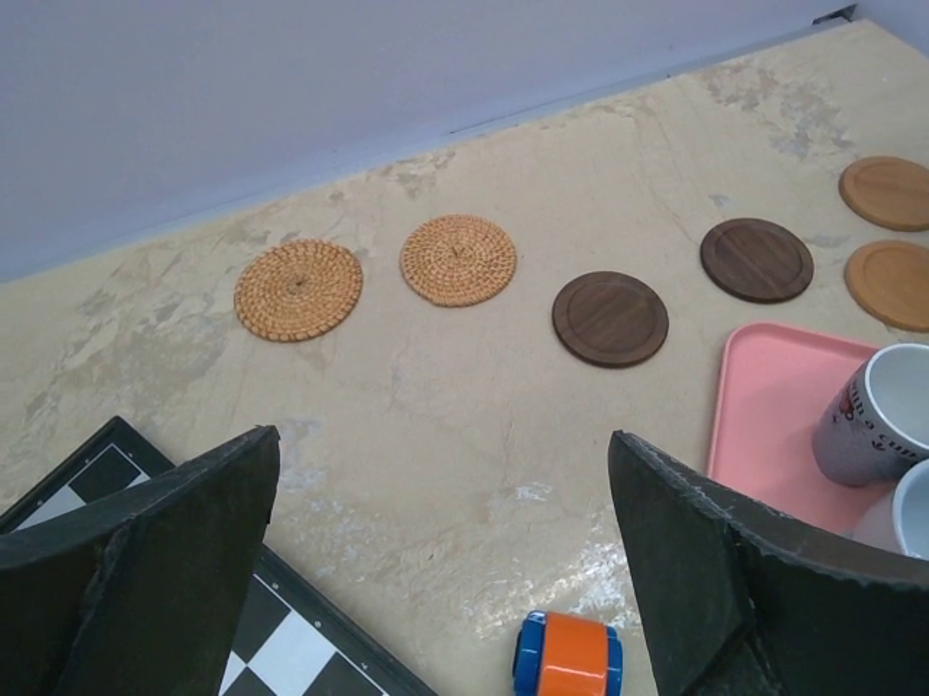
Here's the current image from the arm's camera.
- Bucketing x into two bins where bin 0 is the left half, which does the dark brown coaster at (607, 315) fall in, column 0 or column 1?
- column 1
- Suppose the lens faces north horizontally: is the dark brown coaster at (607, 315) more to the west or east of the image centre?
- east
